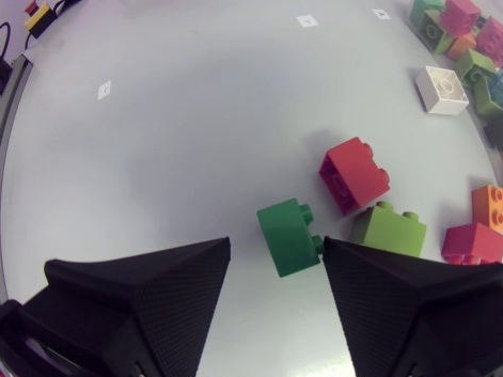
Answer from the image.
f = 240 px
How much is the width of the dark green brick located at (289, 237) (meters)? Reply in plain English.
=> The dark green brick located at (289, 237) has a width of 0.021 metres.
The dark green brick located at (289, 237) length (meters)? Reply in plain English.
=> Physically, the dark green brick located at (289, 237) is about 0.034 metres in length.
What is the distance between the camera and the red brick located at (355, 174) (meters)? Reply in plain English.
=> From the lens, the red brick located at (355, 174) is about 0.111 metres away.
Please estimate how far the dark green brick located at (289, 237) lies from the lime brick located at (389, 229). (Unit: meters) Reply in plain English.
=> The Euclidean distance from the dark green brick located at (289, 237) to the lime brick located at (389, 229) measures 0.048 metres.
